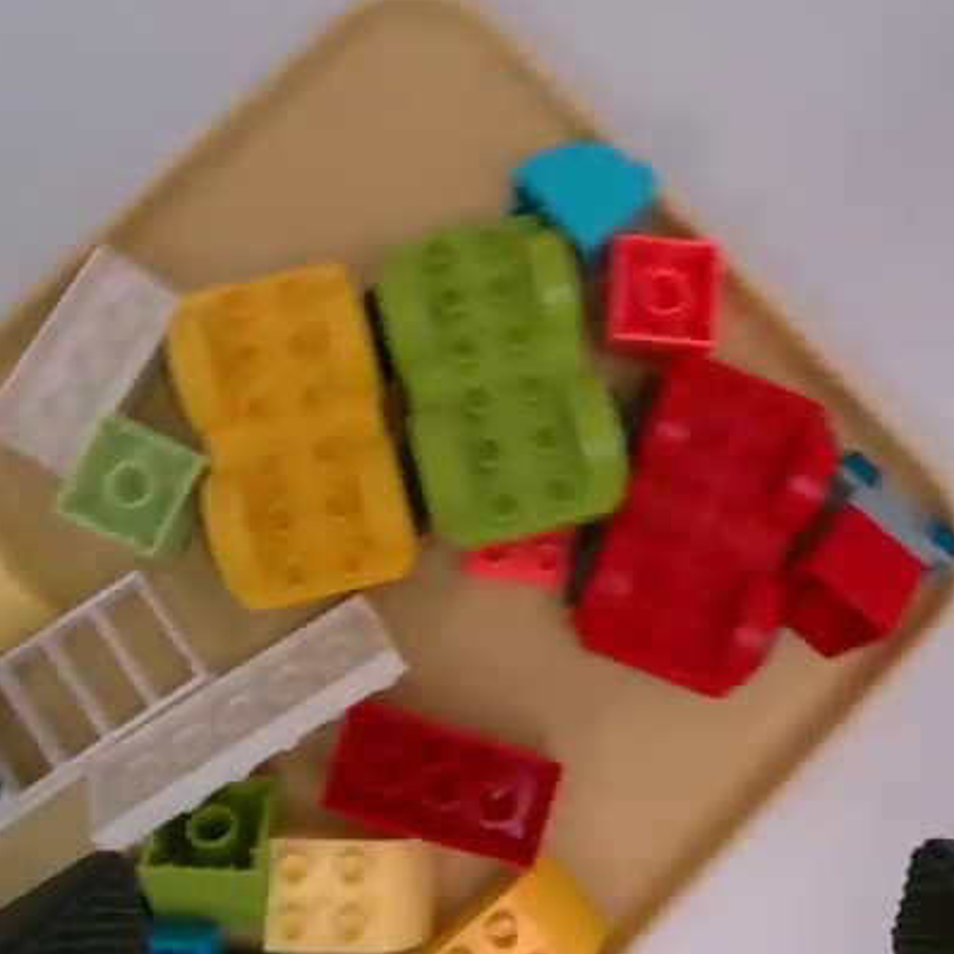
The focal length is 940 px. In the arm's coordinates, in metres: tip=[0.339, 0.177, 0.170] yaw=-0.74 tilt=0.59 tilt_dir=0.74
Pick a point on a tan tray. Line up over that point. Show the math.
Tan tray: pixel (365, 133)
Where the gripper would land: (483, 758)
Error right in the picture ≈ -0.038 m
Error up in the picture ≈ 0.198 m
Picture right, in the arm's axes = (cos(yaw), sin(yaw)) = (cos(-0.74), sin(-0.74)) = (0.738, -0.674)
Picture up, in the arm's axes = (-sin(yaw), cos(yaw)) = (0.674, 0.738)
Move = error right * picture right + error up * picture up = -0.038 * (0.738, -0.674) + 0.198 * (0.674, 0.738) = (0.105, 0.172) m
New position = tip + move = (0.339, 0.177) + (0.105, 0.172) = (0.444, 0.349) m
Length of the move = sqrt(0.105^2 + 0.172^2) = 0.202 m
Lined up before the move (within 0.02 m)? 0.202 >= 0.02, so no
